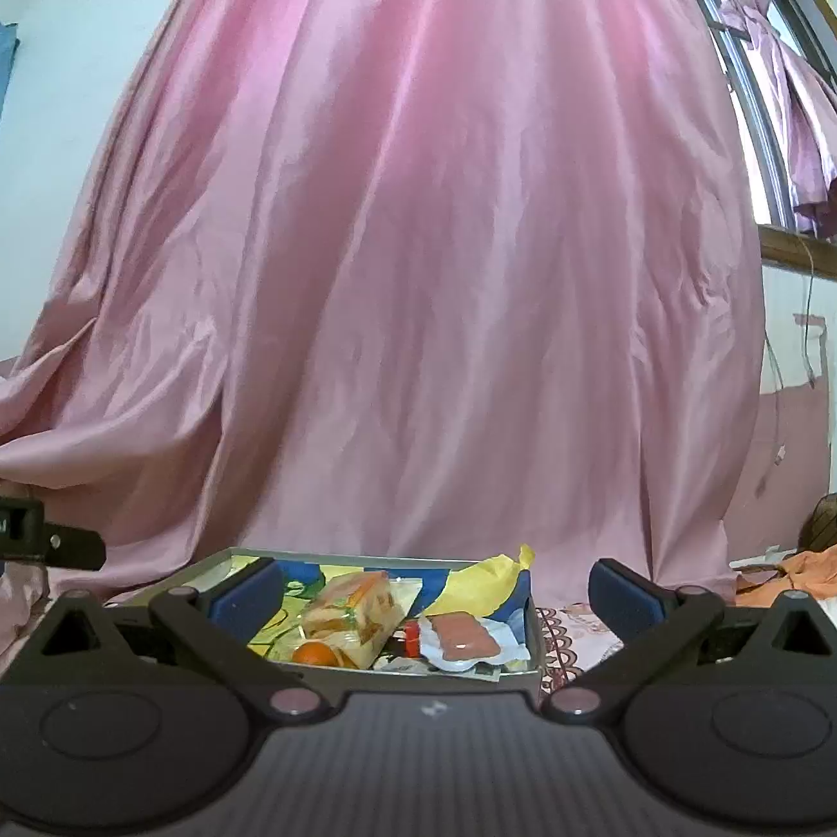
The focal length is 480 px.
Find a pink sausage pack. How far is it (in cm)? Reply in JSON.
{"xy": [465, 641], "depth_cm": 28.4}
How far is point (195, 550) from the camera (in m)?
0.488
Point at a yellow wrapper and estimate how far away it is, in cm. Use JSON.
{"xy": [484, 573], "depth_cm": 49.7}
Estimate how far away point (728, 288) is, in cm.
53.8
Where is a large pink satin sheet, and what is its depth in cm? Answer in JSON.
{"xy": [432, 290], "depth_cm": 55.5}
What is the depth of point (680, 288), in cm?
58.4
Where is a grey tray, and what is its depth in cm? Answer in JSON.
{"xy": [523, 670], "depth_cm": 26.6}
